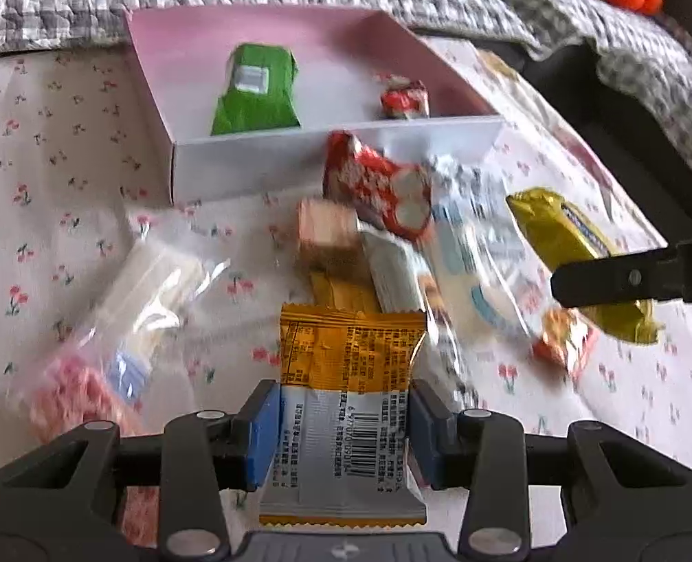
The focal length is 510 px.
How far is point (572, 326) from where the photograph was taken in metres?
0.288

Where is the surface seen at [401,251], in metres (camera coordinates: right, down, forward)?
(0.028, -0.015, 0.257)

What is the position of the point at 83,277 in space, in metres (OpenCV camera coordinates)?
(-0.137, -0.001, 0.243)

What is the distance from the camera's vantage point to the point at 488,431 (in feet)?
0.310

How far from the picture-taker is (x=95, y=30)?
0.354 m

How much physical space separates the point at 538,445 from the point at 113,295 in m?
0.196

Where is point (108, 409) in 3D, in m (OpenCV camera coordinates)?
(-0.086, 0.047, 0.168)

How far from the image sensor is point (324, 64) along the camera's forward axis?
0.432 m

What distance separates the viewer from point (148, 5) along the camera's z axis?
1.222ft

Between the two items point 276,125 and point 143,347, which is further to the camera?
point 276,125

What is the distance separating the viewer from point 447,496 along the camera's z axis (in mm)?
212

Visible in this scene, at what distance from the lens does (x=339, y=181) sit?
296 millimetres

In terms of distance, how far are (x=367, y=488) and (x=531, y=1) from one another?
2.386 ft

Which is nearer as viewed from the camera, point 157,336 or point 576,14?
point 157,336

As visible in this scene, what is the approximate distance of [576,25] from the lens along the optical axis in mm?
601

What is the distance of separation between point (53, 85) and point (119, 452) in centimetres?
36.4

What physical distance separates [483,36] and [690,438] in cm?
49.4

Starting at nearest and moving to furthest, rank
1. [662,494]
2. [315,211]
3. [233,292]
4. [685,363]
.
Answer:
[662,494], [233,292], [315,211], [685,363]

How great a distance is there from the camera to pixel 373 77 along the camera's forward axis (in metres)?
0.438

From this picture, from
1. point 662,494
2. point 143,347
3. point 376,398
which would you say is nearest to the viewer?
point 662,494

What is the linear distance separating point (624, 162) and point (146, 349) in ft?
2.293

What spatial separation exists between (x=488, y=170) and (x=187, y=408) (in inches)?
11.13

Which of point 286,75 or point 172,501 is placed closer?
point 172,501
